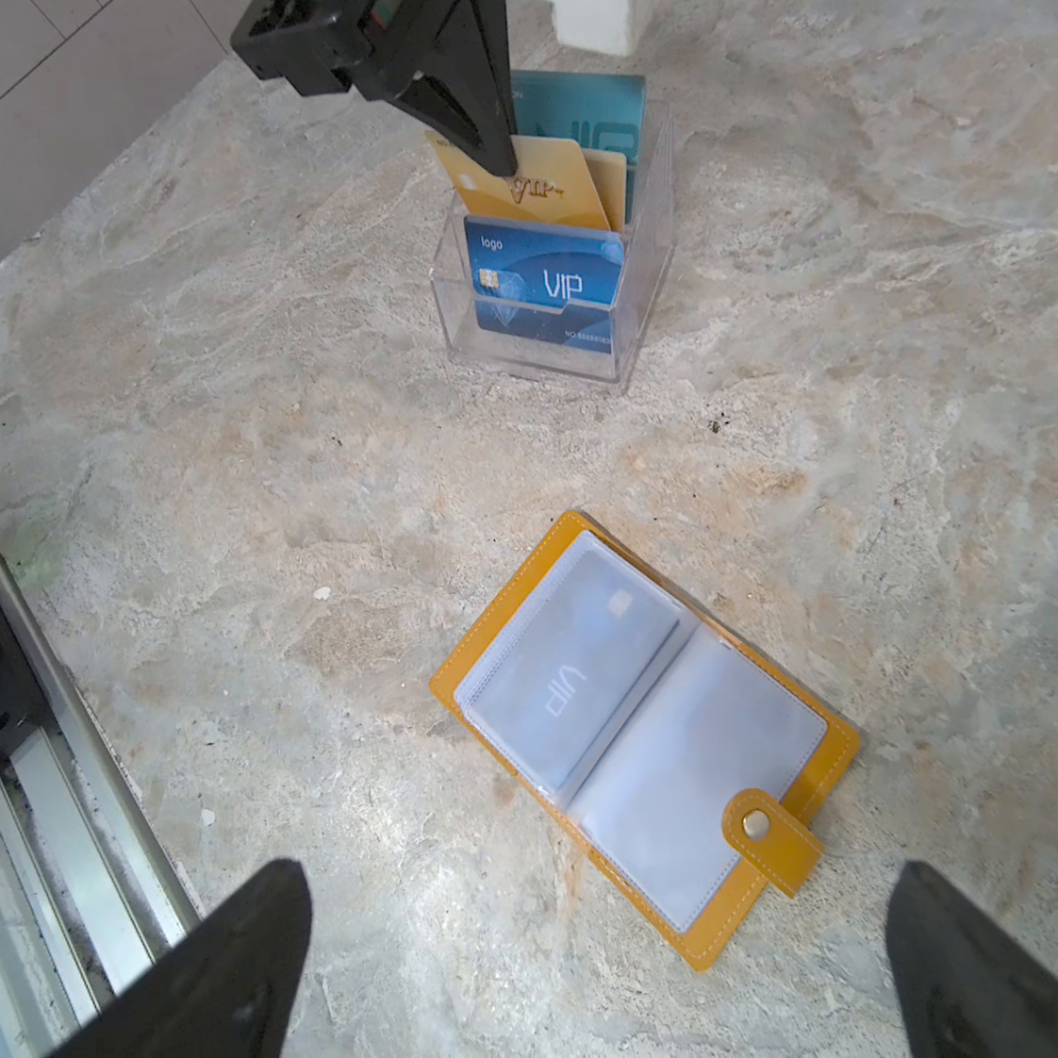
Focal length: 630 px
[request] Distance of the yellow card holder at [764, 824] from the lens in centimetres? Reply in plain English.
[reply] Maybe 23.2 centimeters.
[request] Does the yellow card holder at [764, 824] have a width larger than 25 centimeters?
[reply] No.
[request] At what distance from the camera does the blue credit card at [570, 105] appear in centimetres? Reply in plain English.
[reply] 31.5 centimeters or so.
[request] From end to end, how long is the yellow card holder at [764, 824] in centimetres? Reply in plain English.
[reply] I'd guess 16.8 centimeters.
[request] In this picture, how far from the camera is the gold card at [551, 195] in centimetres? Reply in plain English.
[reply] Looks like 31.7 centimeters.
